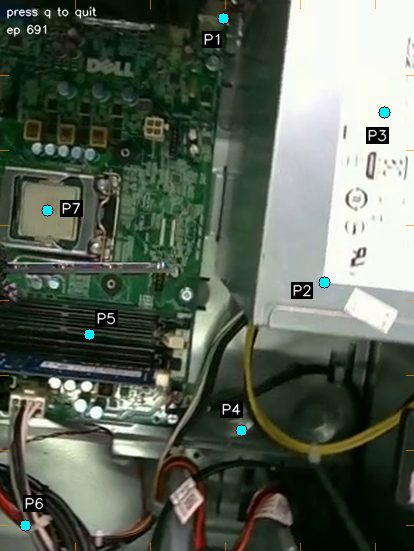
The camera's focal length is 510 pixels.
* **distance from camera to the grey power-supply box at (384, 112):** 15.1 cm.
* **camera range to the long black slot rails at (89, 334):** 29.2 cm.
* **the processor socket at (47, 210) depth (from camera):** 28.1 cm.
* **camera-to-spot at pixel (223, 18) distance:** 25.8 cm.
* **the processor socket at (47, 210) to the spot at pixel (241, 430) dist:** 17.6 cm.
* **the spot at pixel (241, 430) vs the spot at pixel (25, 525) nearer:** The spot at pixel (25, 525).
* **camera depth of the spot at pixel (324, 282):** 15.5 cm.
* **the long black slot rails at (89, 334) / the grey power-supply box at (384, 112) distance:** 20.2 cm.
